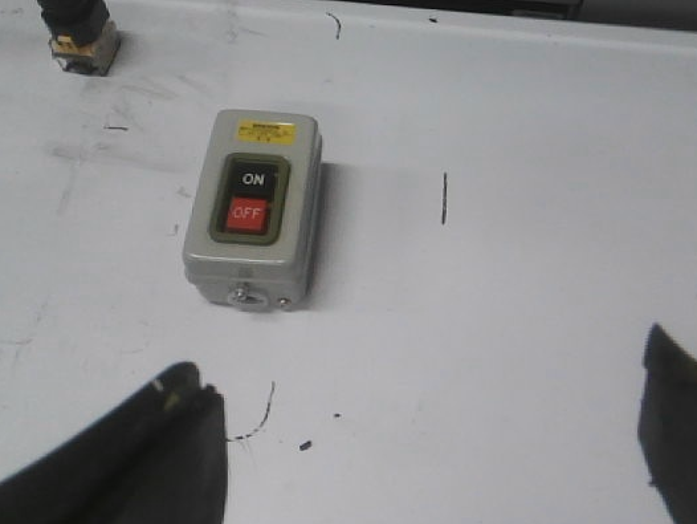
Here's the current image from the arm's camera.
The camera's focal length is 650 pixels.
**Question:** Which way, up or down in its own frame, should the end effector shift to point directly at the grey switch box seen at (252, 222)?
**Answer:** Down.

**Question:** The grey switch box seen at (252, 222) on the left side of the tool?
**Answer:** Yes.

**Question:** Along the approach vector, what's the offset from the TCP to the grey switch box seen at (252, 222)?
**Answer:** 0.200m.

